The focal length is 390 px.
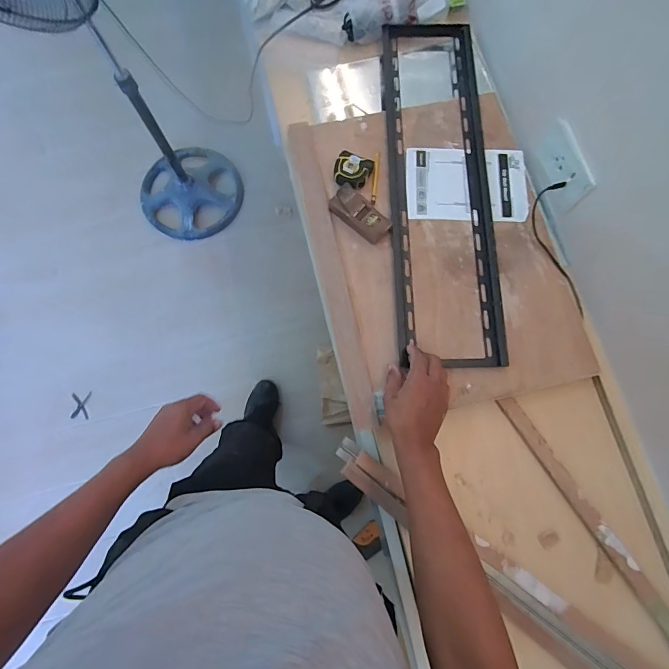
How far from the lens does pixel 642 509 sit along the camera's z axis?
58.5cm

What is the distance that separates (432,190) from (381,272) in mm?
181

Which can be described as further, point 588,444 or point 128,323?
point 128,323

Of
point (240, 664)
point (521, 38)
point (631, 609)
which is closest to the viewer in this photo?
point (240, 664)

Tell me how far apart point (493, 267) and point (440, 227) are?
0.366ft

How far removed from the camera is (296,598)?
0.283 m

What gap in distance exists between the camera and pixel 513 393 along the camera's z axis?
60.2cm

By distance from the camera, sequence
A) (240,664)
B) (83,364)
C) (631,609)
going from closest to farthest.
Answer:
(240,664) < (631,609) < (83,364)

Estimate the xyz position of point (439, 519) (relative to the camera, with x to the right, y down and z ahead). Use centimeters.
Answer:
(11.8, 20.7, 43.3)

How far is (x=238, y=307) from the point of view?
1.563 meters

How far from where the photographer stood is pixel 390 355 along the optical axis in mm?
600

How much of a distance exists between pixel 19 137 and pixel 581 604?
2.294 m

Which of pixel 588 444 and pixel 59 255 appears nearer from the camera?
pixel 588 444

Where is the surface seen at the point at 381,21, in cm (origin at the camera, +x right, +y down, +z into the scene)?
(8.7, -58.0, 71.6)

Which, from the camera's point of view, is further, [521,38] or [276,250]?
[276,250]

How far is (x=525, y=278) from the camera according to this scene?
24.76 inches

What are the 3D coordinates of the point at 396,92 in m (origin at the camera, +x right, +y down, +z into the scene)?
(0.113, -0.442, 0.707)

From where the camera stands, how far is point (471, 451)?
601 mm

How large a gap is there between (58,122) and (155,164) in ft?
1.572

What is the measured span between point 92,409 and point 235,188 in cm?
99.9

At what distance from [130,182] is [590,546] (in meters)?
1.811

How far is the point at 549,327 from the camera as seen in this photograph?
607 mm

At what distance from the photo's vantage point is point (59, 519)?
39.3 cm
